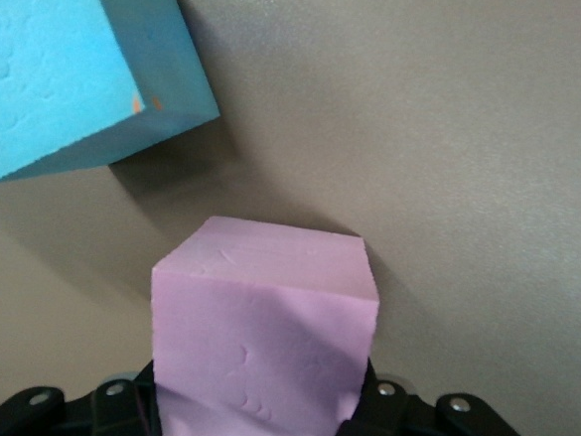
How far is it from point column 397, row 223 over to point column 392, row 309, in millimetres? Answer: Approximately 38 millimetres.
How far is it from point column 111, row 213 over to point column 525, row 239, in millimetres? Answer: Approximately 175 millimetres.
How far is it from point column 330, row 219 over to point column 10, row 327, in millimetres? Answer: Approximately 179 millimetres.
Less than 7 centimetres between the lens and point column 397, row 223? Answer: No
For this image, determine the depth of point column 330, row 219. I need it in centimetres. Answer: Approximately 15.9 centimetres.
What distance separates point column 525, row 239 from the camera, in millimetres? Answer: 149 millimetres.
